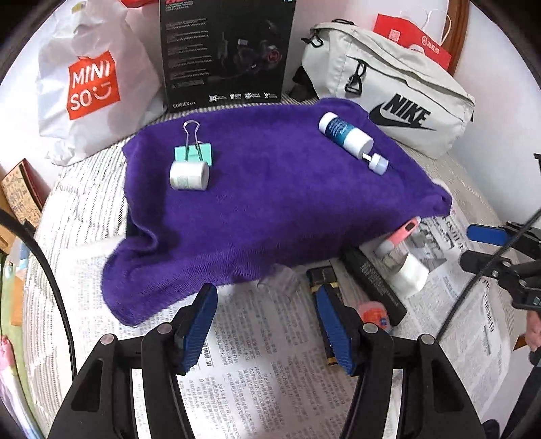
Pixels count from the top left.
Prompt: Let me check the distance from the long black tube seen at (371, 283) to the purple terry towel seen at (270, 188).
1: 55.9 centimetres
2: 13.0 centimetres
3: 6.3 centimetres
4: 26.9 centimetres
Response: 2

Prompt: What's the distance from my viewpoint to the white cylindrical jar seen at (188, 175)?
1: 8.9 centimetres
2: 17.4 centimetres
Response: 2

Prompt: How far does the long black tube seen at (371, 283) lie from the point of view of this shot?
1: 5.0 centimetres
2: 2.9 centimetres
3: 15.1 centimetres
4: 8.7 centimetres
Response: 3

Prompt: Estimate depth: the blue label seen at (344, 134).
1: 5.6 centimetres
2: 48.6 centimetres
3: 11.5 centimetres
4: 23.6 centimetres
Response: 4

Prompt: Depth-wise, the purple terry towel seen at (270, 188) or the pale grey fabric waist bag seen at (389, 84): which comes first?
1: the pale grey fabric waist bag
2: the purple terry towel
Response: 2

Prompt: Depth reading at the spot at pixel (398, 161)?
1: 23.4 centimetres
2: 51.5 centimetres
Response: 1

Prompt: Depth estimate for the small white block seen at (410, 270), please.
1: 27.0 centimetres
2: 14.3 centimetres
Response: 2

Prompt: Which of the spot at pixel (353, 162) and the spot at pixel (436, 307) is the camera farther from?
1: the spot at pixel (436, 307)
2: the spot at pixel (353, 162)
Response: 2

